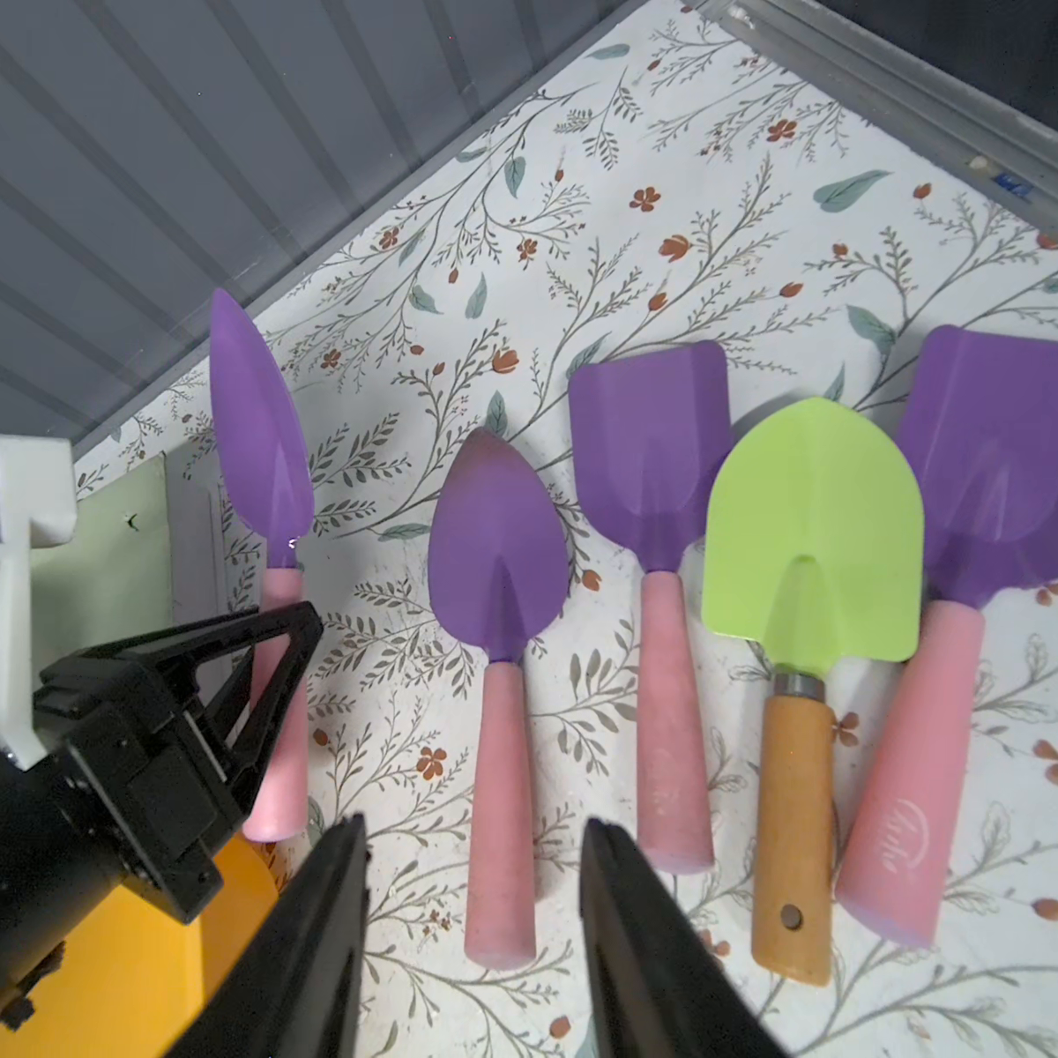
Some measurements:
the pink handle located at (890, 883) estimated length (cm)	10.4
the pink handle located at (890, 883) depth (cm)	17.5
